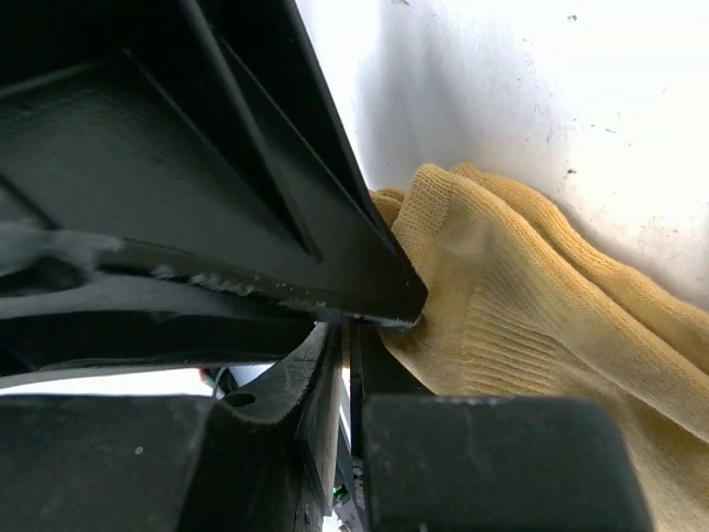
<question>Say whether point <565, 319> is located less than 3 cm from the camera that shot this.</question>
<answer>Nope.</answer>
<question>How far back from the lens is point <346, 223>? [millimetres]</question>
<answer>90 mm.</answer>
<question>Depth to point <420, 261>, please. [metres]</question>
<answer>0.113 m.</answer>
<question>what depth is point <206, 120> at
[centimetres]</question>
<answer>6.6 cm.</answer>
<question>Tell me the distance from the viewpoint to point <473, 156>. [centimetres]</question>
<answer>11.4 cm.</answer>
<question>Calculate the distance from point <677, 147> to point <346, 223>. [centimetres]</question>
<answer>6.2 cm.</answer>
